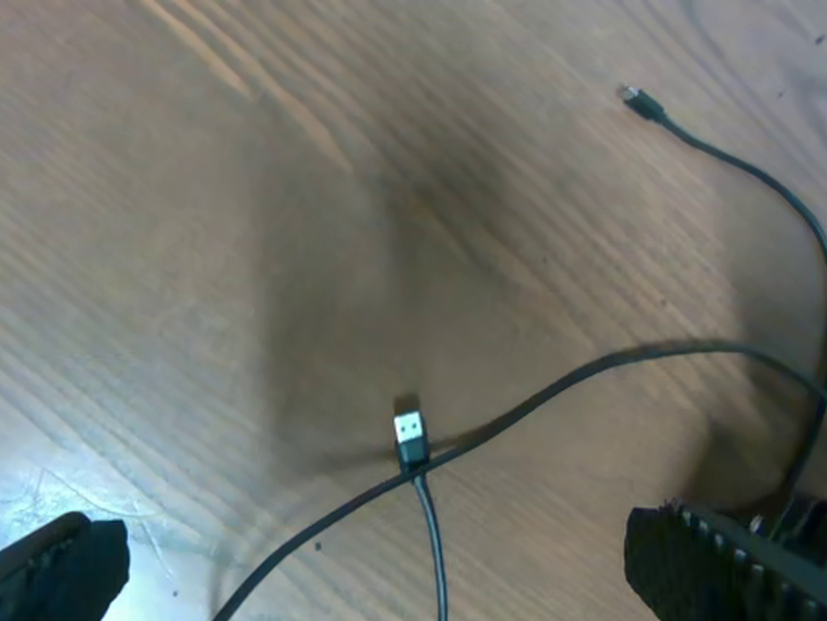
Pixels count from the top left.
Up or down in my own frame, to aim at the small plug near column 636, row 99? up
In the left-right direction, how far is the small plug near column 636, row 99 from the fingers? right 6.1 in
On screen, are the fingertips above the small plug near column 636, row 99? no
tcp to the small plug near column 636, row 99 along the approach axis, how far 12.0 in
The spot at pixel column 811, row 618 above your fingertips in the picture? no
